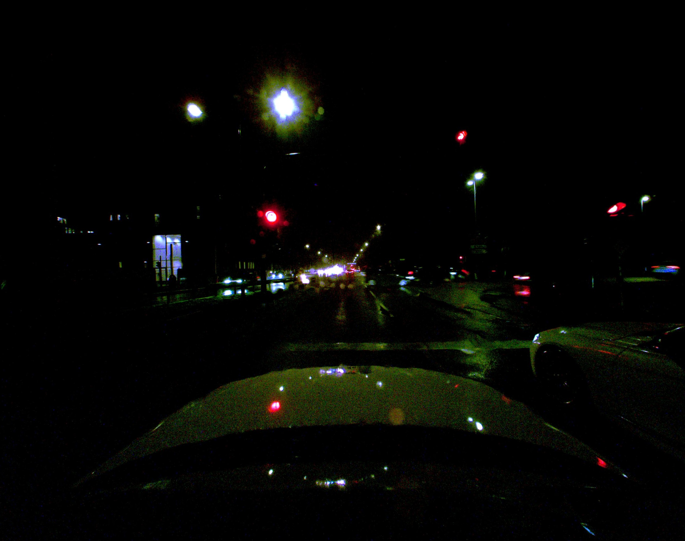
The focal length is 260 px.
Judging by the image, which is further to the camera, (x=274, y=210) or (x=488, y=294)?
(x=488, y=294)

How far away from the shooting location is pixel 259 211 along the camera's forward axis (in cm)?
881

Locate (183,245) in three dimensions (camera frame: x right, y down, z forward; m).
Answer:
(-27.10, -3.83, 42.48)

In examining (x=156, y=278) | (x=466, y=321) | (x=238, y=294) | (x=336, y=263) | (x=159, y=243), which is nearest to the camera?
(x=466, y=321)

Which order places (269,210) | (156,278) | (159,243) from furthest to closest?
1. (156,278)
2. (159,243)
3. (269,210)

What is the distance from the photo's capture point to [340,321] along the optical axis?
7.75m

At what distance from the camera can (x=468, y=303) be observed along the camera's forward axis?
432 inches

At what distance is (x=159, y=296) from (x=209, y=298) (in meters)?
2.02

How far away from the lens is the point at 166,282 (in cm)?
2827

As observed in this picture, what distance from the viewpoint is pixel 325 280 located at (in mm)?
42270

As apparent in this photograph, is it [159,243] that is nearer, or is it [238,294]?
[238,294]

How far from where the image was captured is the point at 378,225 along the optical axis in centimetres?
5323

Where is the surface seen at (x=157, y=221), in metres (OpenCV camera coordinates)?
(-31.73, -7.79, 42.93)

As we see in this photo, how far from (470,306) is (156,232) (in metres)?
49.8

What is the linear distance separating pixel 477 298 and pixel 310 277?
11205 millimetres

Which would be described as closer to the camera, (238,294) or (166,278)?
(238,294)

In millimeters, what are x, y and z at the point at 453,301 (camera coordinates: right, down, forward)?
(4821, 1435, 11618)

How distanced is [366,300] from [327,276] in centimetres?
3005

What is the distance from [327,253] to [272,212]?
3343 centimetres

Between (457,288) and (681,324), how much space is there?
54.9 feet

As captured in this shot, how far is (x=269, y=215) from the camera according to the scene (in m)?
8.78

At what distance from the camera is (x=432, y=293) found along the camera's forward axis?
14874 mm

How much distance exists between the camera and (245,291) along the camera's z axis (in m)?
13.4
